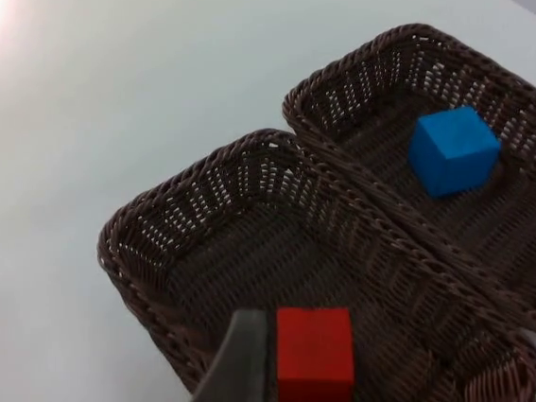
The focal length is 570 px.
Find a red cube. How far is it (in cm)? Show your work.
Location: (314, 336)
Edge pixels: (277, 355), (352, 355)
Size in pixels = 352 - 277 = 75 px
Physical size ≈ 4.8 cm
Depth = focal length * physical size / size in pixels = 570 * 4.8 / 75 = 36.5 cm
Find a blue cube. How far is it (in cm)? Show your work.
Location: (453, 155)
Edge pixels: (409, 162), (497, 139)
Size in pixels = sqrt((497 - 409)^2 + (162 - 139)^2) = 91 px
Physical size ≈ 7.4 cm
Depth = focal length * physical size / size in pixels = 570 * 7.4 / 91 = 46.4 cm
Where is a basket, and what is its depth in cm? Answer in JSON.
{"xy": [356, 109], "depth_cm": 55.6}
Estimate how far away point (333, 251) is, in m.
0.474
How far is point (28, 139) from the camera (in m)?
0.580
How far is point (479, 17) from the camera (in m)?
0.678
